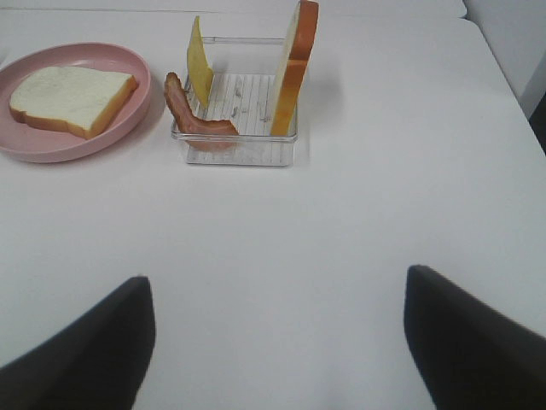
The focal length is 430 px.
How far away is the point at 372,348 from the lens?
0.341 m

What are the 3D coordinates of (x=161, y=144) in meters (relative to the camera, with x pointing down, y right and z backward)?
(-0.052, -0.129, -0.495)

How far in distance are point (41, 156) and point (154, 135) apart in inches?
4.74

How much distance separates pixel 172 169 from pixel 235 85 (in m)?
0.162

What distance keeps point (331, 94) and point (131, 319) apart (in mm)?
486

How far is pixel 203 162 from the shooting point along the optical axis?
0.472 metres

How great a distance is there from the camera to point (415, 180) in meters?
0.454

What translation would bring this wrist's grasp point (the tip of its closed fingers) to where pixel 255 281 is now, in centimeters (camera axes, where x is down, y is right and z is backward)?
(5.0, -1.6, -25.9)

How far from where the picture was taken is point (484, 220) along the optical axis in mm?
420

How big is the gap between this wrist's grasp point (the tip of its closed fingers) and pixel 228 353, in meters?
0.243

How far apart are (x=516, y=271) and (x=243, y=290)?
0.801ft

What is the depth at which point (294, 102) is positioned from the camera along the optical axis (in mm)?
451

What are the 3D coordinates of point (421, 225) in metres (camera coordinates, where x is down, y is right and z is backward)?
(0.035, 0.145, -0.417)

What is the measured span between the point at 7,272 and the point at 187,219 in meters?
0.165

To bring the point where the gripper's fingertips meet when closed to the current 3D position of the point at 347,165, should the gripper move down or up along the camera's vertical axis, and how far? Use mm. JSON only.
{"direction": "up", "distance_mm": 58}

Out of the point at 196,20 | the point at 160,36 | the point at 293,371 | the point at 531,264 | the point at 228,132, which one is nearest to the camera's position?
the point at 293,371

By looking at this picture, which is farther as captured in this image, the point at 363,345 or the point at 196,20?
the point at 196,20

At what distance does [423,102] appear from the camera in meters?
0.536

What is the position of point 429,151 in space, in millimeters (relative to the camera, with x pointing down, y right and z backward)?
(-43, 176, -482)

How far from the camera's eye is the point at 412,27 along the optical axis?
2.121 ft

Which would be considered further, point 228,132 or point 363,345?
point 228,132

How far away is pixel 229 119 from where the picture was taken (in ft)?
1.717

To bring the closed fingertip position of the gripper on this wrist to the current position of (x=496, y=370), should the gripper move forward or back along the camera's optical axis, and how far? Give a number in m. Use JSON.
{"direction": "back", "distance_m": 0.043}

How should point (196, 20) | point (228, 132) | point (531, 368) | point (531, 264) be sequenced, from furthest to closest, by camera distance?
point (196, 20) → point (228, 132) → point (531, 264) → point (531, 368)

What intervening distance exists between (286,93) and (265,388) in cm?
27.8

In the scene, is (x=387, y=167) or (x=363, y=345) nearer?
(x=363, y=345)

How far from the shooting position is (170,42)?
0.628m
